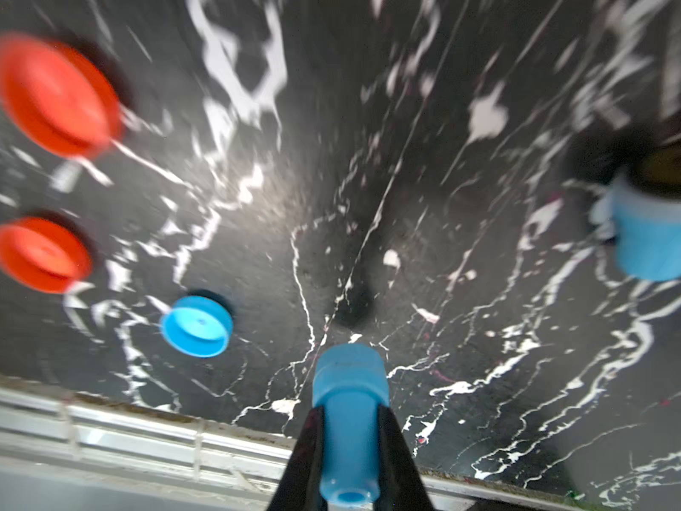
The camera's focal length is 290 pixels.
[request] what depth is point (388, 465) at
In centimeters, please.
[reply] 6.9 centimeters
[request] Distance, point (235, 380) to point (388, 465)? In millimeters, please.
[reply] 101 millimeters
